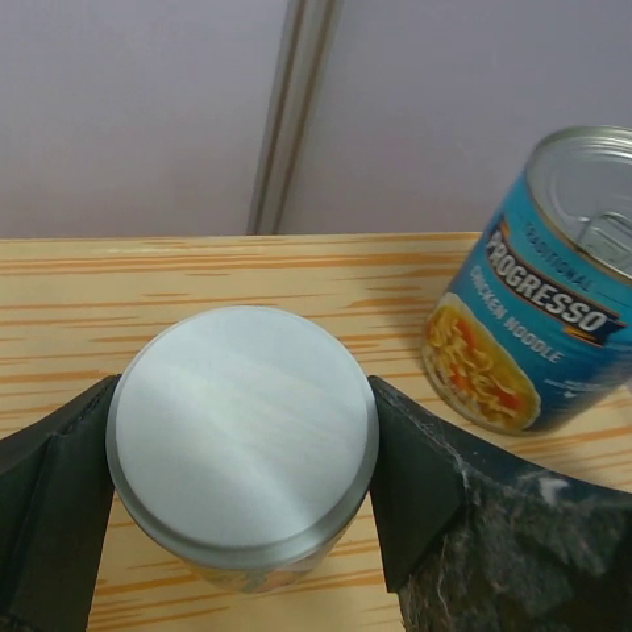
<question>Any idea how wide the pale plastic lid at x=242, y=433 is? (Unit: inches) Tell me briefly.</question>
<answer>In reality, the pale plastic lid at x=242, y=433 is 2.4 in wide.</answer>
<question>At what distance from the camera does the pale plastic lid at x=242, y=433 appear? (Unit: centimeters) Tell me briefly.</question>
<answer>The estimated depth of the pale plastic lid at x=242, y=433 from the camera is 11.3 cm.</answer>
